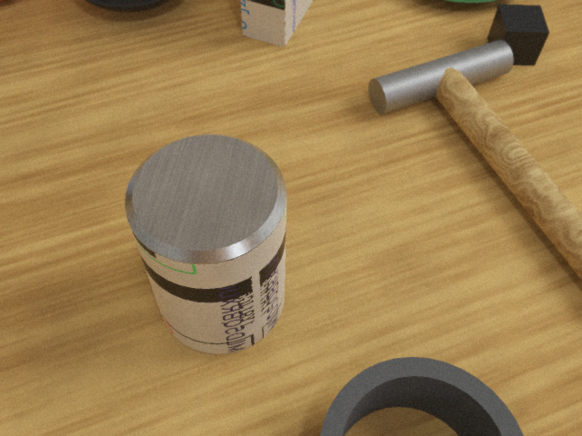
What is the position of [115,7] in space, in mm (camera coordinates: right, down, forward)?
(-140, -167, 491)

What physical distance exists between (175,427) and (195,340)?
4.7 centimetres

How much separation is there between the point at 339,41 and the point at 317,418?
0.31 m

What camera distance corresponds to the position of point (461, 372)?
29.9 cm

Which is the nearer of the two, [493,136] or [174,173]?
[174,173]

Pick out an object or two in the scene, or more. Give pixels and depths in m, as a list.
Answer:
- can [212,239]: 0.266 m
- cube [520,31]: 0.467 m

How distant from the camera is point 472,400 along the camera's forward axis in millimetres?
294

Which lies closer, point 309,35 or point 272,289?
point 272,289

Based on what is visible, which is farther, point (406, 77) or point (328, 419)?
point (406, 77)

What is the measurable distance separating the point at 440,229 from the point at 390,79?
0.12m

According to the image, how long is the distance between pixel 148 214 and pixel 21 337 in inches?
5.63

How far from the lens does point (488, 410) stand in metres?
0.29

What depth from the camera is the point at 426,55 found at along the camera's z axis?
0.50 meters

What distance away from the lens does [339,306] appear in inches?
14.61

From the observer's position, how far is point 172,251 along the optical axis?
0.26 meters

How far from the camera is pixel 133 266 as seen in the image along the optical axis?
38.4 cm

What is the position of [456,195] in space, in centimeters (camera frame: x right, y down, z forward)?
(11.2, -1.5, 42.0)

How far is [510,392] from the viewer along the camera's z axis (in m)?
0.34
